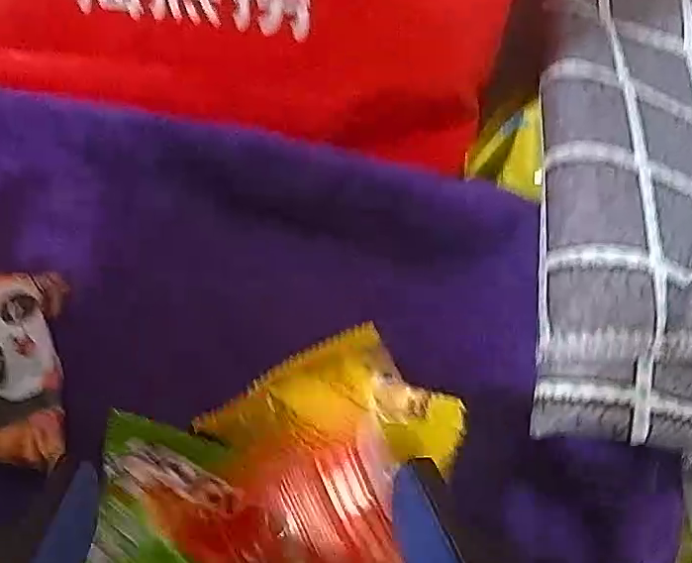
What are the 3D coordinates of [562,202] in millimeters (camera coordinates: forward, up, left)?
(194, 26, -73)

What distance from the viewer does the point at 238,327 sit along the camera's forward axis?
0.216m

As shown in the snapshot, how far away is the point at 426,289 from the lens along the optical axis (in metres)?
0.226

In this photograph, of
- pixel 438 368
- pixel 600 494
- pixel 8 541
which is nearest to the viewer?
pixel 8 541

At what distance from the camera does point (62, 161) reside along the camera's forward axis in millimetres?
242

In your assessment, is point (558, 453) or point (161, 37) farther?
point (161, 37)

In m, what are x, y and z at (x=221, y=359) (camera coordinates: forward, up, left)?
(0.208, -0.027, 0.043)

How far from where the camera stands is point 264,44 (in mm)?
206

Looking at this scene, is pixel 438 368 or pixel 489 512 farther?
pixel 438 368

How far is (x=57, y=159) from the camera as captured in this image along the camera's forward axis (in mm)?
242

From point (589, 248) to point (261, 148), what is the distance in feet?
0.402

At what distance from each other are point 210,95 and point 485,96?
0.351 ft

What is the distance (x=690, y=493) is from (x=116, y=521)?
198 mm

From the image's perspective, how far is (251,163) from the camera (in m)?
0.228

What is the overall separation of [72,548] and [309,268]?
0.155 m

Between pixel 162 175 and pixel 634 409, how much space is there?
0.631 ft

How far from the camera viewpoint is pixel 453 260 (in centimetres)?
22.6

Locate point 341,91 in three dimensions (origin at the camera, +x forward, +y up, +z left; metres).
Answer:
(0.217, 0.069, 0.000)

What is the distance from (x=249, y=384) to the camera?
0.204 meters

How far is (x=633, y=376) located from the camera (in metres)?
0.162

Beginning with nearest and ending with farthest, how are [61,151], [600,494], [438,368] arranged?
[600,494] < [438,368] < [61,151]

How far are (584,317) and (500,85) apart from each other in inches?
4.50
